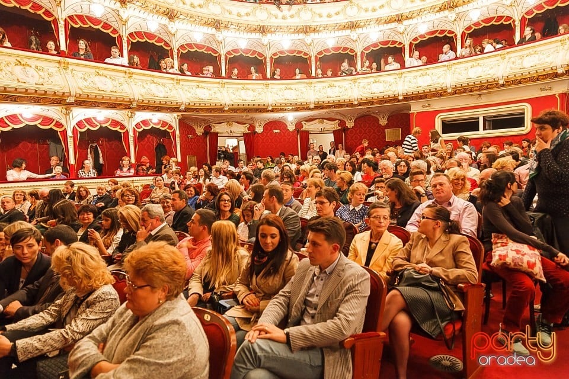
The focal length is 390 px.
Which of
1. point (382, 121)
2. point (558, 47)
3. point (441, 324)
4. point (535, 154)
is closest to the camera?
point (441, 324)

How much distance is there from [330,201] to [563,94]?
30.0ft

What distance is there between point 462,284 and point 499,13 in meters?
12.3

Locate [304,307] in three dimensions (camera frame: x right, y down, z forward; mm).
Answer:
(108, 621, 2033)

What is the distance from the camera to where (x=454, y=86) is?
1091 centimetres

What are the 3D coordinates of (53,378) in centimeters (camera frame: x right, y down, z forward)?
(-113, 92, 188)

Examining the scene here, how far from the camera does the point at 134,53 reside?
12.7 m

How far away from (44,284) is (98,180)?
25.8 feet

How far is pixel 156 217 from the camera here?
3.44 meters

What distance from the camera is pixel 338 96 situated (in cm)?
1276

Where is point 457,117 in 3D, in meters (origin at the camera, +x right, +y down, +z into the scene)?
(5.16, -2.15, 11.51)

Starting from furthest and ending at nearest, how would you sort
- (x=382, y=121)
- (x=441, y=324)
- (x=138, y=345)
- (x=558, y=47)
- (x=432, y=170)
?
(x=382, y=121) > (x=558, y=47) > (x=432, y=170) > (x=441, y=324) > (x=138, y=345)

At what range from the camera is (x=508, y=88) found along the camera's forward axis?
10.4m

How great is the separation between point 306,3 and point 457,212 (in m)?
12.4

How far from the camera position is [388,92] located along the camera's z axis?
477 inches

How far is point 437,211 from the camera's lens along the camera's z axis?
7.95 ft

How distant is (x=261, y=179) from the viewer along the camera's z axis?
6.22m

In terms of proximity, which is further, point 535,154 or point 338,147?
point 338,147

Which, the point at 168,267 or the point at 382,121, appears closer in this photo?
the point at 168,267

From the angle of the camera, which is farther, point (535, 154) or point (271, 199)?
point (271, 199)

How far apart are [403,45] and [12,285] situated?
13638 mm

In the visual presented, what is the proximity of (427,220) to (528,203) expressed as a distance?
3.74 ft

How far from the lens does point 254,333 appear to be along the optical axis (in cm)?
182
